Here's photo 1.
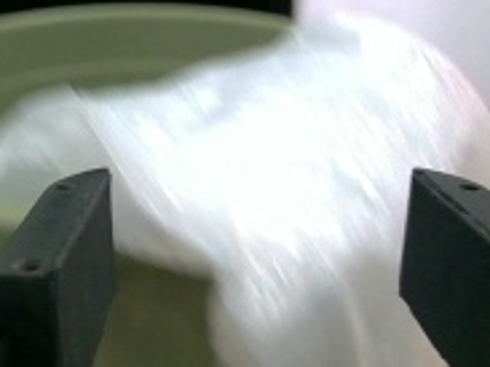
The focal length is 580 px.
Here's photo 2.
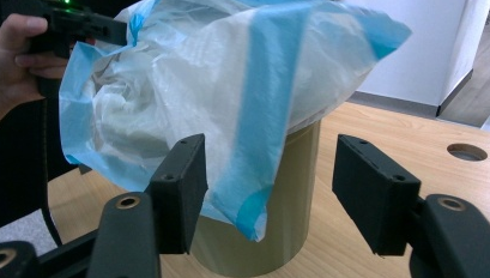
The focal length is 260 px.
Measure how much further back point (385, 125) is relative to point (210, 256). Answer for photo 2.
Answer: 0.7 ft.
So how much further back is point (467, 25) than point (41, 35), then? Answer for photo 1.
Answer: 4.7 ft.
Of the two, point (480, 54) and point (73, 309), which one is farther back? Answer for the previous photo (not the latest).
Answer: Point (480, 54).
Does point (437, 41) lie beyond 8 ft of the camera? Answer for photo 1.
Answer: No.
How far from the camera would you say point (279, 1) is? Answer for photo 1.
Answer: 5.3 ft.
